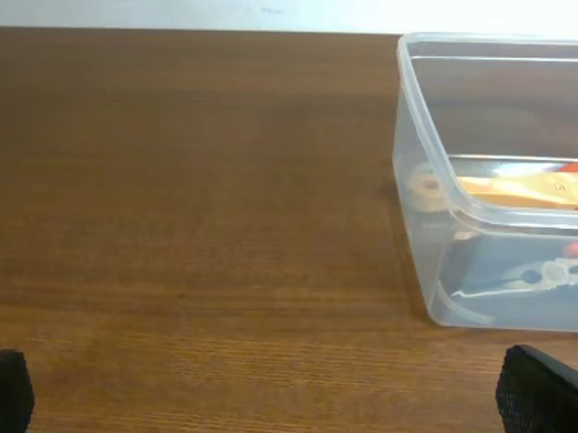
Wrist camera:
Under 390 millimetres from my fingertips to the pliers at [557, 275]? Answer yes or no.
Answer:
Yes
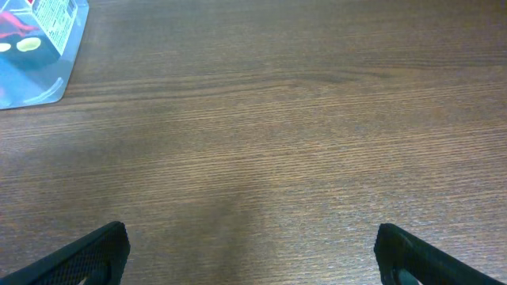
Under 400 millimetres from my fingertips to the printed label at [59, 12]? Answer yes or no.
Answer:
Yes
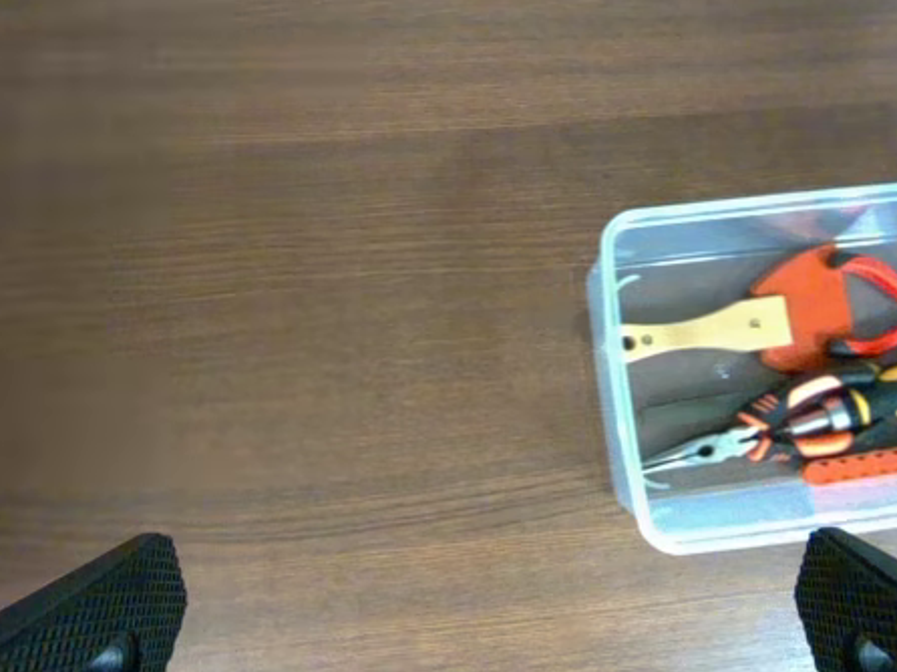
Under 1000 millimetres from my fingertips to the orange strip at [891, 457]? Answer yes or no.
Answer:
Yes
